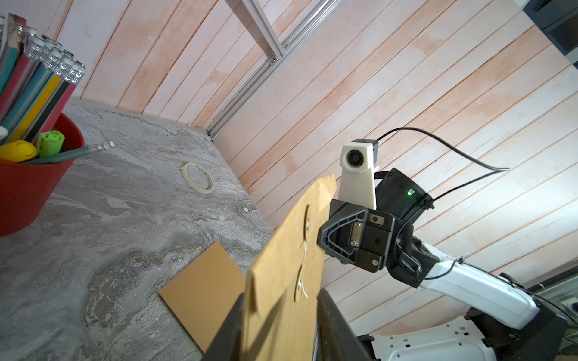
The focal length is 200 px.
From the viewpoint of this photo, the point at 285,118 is seventy-four centimetres away.
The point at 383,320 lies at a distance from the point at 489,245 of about forty centimetres.
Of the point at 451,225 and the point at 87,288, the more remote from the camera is the point at 451,225.
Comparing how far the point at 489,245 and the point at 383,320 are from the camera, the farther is the point at 383,320.
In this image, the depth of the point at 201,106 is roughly sixty-eight centimetres.
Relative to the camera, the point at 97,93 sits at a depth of forty-three centimetres.
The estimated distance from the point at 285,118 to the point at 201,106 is twenty-nine centimetres.
